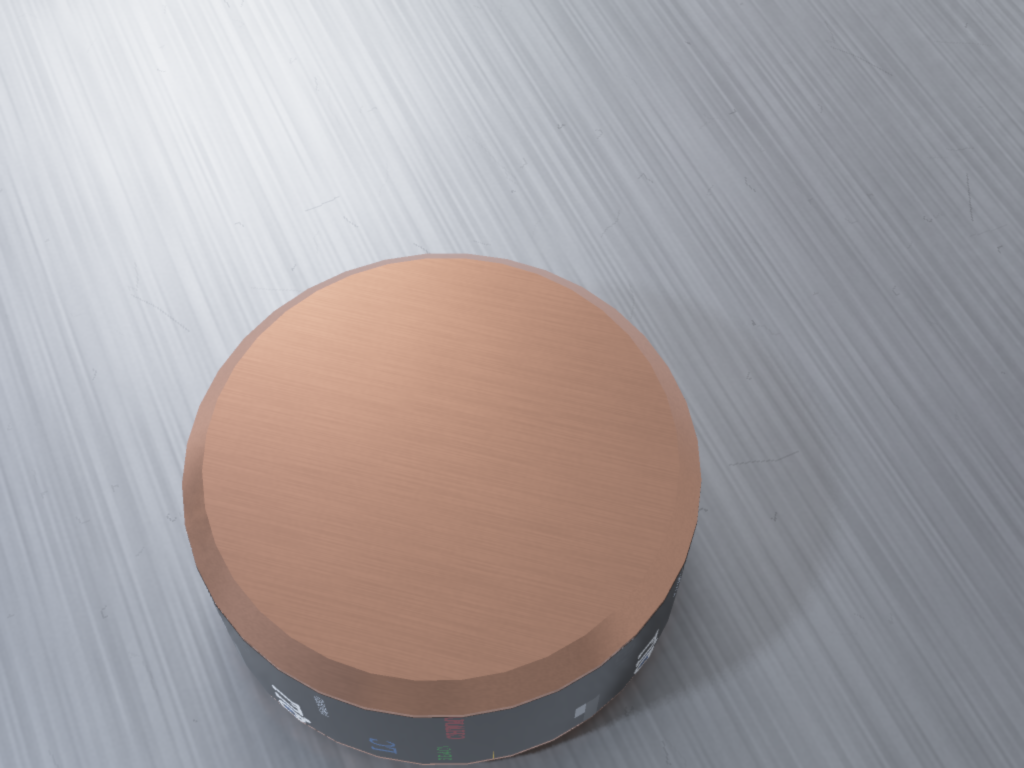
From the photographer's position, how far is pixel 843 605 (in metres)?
0.244

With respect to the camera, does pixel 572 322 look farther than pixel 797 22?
No

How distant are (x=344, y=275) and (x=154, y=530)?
0.060 m

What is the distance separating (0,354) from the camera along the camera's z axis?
0.270 metres

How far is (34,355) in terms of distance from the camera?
0.886 feet

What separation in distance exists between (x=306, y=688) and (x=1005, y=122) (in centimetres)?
20.1

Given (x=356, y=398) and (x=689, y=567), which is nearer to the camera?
(x=356, y=398)

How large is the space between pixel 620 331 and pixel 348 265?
0.243 feet

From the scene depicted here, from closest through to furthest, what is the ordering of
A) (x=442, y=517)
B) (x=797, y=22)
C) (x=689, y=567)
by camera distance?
(x=442, y=517) → (x=689, y=567) → (x=797, y=22)

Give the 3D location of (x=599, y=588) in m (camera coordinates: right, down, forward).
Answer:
(0.013, 0.031, 0.208)

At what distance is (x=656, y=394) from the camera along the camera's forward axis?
0.226 metres

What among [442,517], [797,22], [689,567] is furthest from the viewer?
[797,22]

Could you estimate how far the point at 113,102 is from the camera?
0.998 ft

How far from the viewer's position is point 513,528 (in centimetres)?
21.3

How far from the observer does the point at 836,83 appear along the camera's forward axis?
30.9 centimetres

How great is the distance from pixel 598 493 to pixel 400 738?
0.162 feet

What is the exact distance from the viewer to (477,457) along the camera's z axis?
0.720 feet

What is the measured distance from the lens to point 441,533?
0.213 meters

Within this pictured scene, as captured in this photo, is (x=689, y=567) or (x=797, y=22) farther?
(x=797, y=22)

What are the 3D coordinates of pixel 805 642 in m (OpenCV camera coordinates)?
(0.052, 0.046, 0.240)

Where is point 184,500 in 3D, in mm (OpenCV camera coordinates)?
(-53, 19, 219)

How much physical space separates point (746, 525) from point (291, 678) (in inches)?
3.61

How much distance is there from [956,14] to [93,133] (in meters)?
0.201
